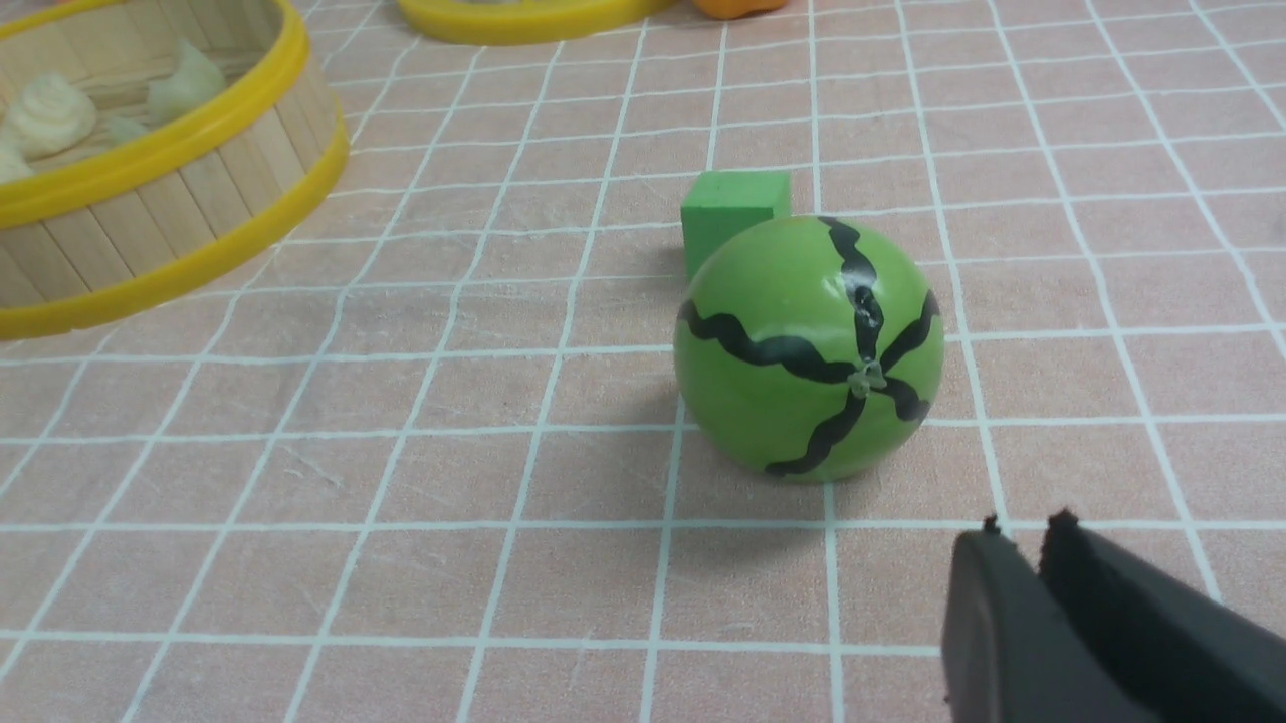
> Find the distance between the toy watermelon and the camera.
23.5 centimeters.
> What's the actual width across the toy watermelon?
7.4 centimeters.
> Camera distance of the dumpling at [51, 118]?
45.2 centimeters.
